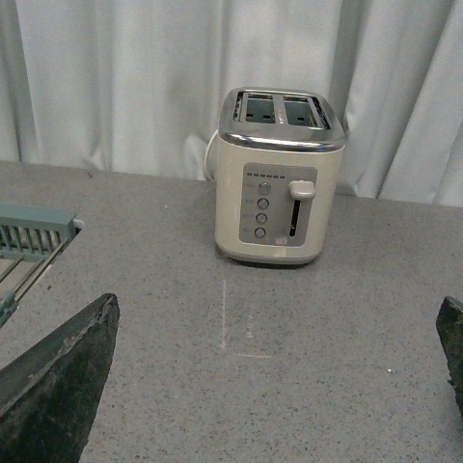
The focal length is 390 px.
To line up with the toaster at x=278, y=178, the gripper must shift right.
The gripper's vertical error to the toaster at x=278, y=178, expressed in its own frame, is 0.095 m down.
